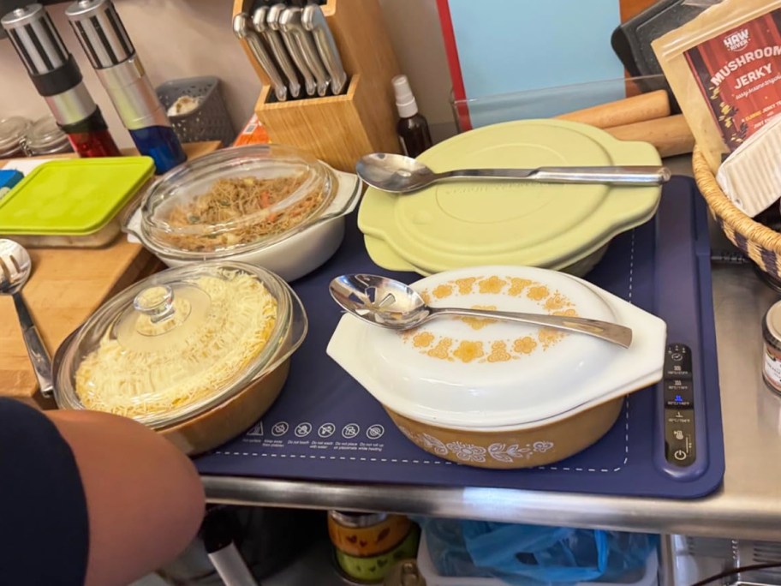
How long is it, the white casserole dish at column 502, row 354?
28.6 cm
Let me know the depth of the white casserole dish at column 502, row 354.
98.9 cm
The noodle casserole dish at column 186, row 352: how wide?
18.0 cm
